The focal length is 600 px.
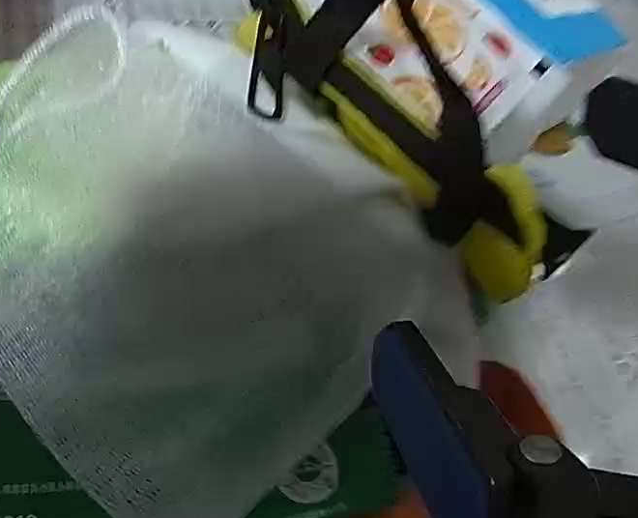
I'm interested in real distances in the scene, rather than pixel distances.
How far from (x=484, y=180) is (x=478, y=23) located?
0.209ft

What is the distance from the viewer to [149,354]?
120 mm

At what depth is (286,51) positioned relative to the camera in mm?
135

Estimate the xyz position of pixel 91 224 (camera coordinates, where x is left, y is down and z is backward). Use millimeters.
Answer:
(47, -7, -118)

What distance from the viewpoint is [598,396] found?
0.632 ft

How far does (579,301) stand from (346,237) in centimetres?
12.4

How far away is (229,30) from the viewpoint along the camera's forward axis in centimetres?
21.7

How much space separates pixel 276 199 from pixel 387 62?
4.8 centimetres

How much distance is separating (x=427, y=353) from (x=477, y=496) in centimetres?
3.3

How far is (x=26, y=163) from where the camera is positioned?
11.6 centimetres

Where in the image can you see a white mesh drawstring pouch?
(176, 275)

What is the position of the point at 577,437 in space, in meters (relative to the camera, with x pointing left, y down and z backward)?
(-0.088, 0.061, -0.180)

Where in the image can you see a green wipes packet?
(41, 507)

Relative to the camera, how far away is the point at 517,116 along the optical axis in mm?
165

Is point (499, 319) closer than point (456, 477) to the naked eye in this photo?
No

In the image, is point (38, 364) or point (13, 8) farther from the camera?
point (13, 8)

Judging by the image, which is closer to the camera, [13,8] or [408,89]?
[408,89]

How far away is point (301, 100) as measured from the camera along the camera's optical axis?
0.462 ft

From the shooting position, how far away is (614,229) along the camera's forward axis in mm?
244
